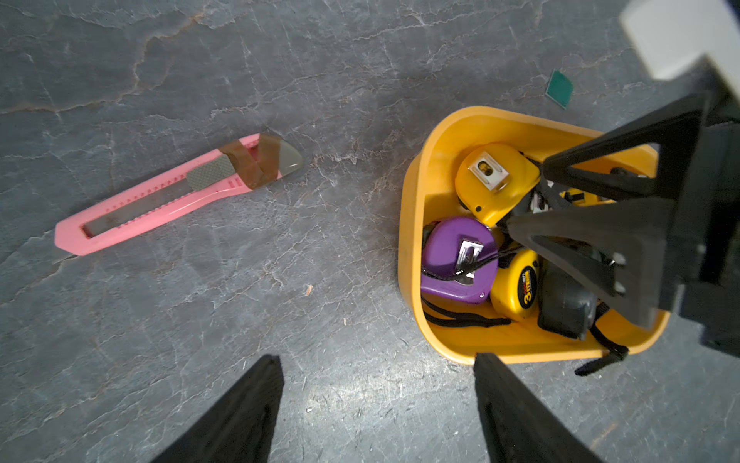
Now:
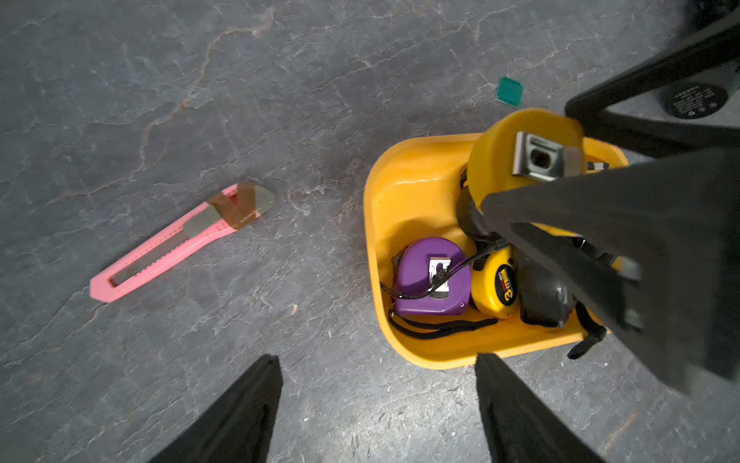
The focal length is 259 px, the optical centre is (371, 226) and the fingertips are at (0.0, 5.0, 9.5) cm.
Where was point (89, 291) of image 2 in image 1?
[53, 239]
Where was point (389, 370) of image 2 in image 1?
[402, 366]
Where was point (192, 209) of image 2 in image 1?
[199, 156]
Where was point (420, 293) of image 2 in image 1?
[446, 275]
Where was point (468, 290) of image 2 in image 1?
[490, 284]
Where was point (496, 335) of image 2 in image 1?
[511, 337]
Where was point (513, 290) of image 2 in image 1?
[532, 294]
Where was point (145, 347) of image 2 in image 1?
[125, 315]
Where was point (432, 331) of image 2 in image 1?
[449, 319]
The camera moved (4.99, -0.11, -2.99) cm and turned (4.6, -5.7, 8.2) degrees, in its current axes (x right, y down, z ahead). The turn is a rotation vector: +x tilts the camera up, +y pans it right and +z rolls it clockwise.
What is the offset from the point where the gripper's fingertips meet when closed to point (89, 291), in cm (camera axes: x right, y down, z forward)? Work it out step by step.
Match in image 1: (53, 239)
Lens distortion: small
Corrected for the turn = (53, 239) rotated by (-4.6, 5.7, -8.2) degrees = (113, 297)
Disparity in x = 113 − 89 = 24 px
Pixels from centre = 113 − 371 = -258 px
Depth = (focal length × move right − pixels from centre × move ahead) / disparity = (259 × 4.99 − (-258) × (-2.99)) / 24 = (1292.41 − 771.42) / 24 = 520.99 / 24 = 21.7 cm
Right of the camera ≈ -23.8 cm
Down from the camera ≈ 5.2 cm
Offset = (right, down, depth) − fingertips = (-23.8, 5.2, 21.7) − (0.0, 5.0, 9.5) = (-23.8, 0.2, 12.2) cm
Between the fingers? no
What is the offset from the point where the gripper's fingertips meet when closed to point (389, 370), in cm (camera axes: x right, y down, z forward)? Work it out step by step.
Match in image 1: (402, 366)
Lens distortion: small
Corrected for the turn = (402, 366) rotated by (-4.6, 5.7, -8.2) degrees = (453, 389)
Disparity in x = 453 − 389 = 64 px
Pixels from centre = 453 − 371 = 82 px
Depth = (focal length × move right − pixels from centre × move ahead) / disparity = (259 × 4.99 − 82 × (-2.99)) / 64 = (1292.41 − (-245.18)) / 64 = 1537.59 / 64 = 24.0 cm
Right of the camera ≈ 1.6 cm
Down from the camera ≈ 12.5 cm
Offset = (right, down, depth) − fingertips = (1.6, 12.5, 24.0) − (0.0, 5.0, 9.5) = (1.6, 7.5, 14.5) cm
Between the fingers? no
